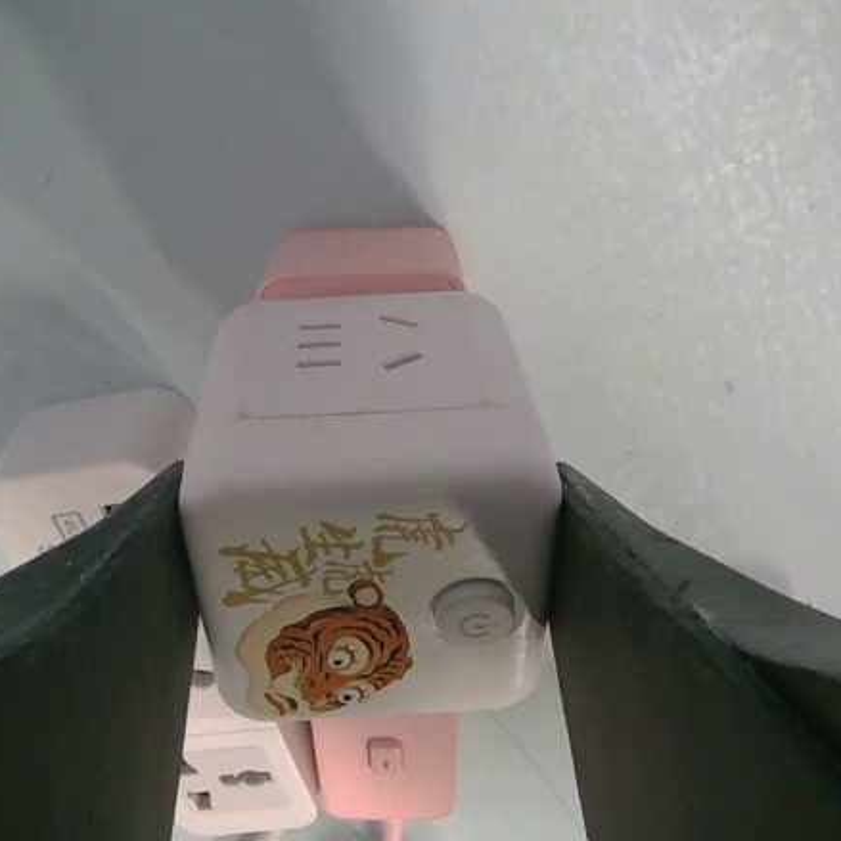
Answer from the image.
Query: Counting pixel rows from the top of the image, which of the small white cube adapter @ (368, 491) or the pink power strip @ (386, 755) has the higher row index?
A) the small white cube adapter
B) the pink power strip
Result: B) the pink power strip
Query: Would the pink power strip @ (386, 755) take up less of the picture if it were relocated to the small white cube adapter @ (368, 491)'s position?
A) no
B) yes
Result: A) no
